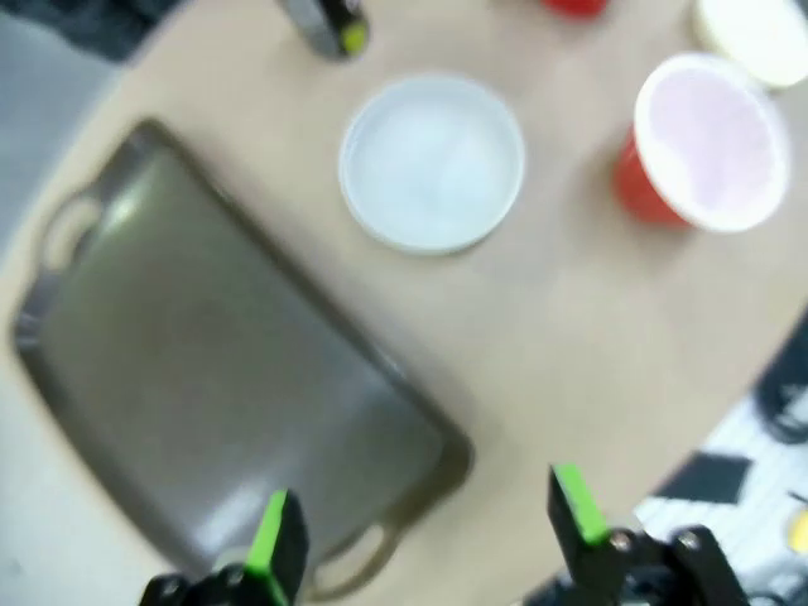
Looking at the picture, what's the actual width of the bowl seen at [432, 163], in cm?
12.5 centimeters
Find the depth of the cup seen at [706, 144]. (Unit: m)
0.205 meters
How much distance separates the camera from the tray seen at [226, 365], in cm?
31.7 centimeters
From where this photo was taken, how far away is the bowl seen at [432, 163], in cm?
29.2 centimeters
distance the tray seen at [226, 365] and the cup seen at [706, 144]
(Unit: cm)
34.6 centimeters
